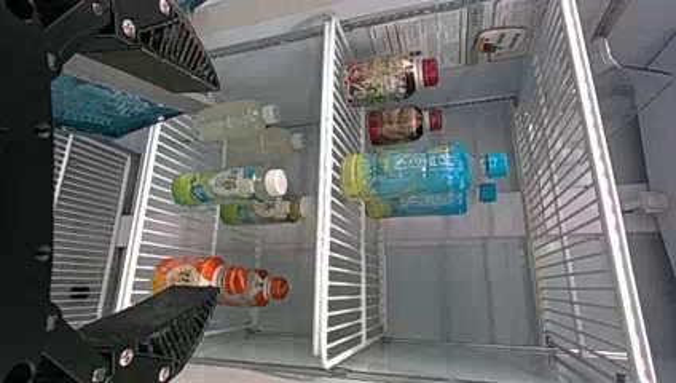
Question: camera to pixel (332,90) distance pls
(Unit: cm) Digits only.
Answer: 44.7

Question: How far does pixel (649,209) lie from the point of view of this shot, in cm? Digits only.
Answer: 54.9

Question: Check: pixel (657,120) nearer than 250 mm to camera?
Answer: No.

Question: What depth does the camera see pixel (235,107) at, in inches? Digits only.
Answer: 22.8

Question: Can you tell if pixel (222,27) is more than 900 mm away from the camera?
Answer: No.

